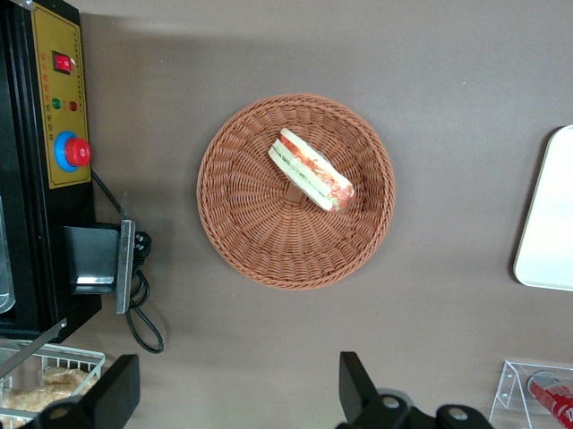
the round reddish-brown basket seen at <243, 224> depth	0.568 meters
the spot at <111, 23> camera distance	0.523 meters
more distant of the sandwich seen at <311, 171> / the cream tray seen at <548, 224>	the cream tray
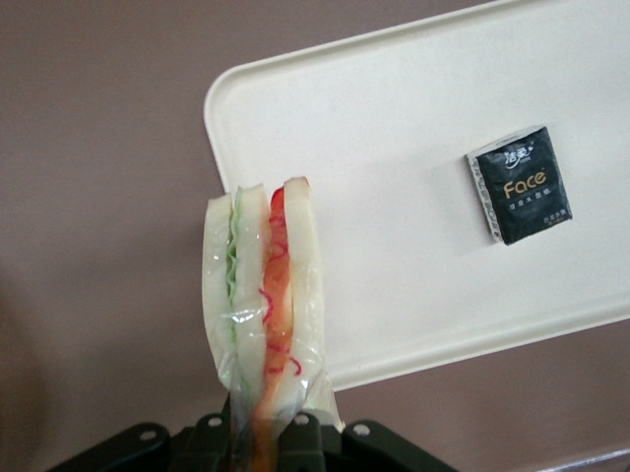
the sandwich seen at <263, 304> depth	0.137 meters
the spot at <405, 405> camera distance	0.345 meters
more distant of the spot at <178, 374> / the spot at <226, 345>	the spot at <178, 374>
